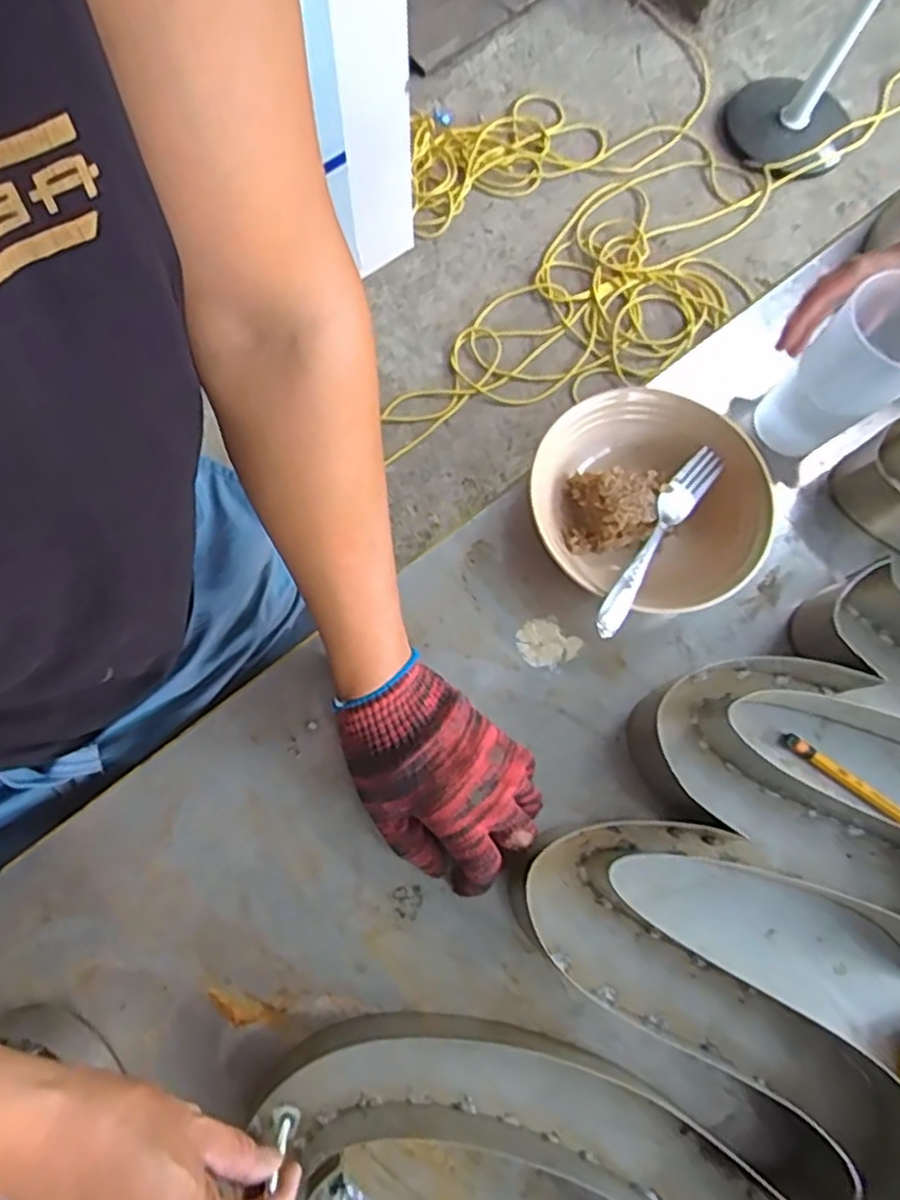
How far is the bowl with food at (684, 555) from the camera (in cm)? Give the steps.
Edge pixels: (530, 501), (778, 501)
Actual size ≈ 18.1 cm
Size in the image = 778 − 530 = 248 px
Focal length ≈ 720 px
Distance from the camera = focal length × actual size / size in the image = 720 × 18.1 / 248 = 52.5 cm
